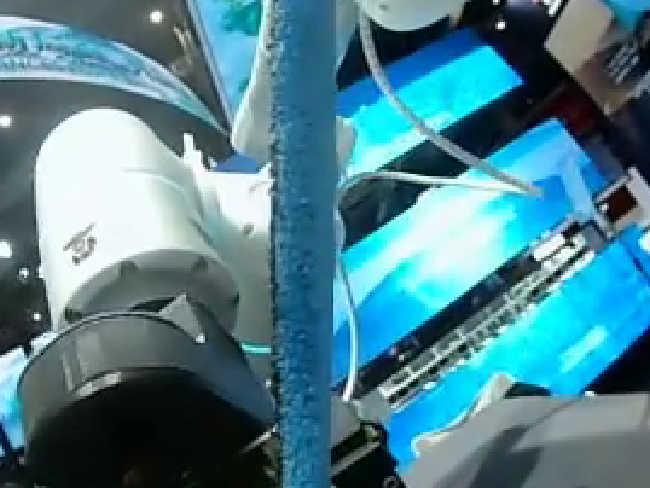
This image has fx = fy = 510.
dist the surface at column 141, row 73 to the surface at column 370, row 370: 388 cm.
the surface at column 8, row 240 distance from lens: 531 cm.
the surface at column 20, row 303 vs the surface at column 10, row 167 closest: The surface at column 10, row 167.
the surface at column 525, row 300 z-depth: 233 cm.
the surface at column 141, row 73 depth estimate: 469 cm.
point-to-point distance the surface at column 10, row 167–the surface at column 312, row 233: 572 cm.
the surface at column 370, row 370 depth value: 233 cm.
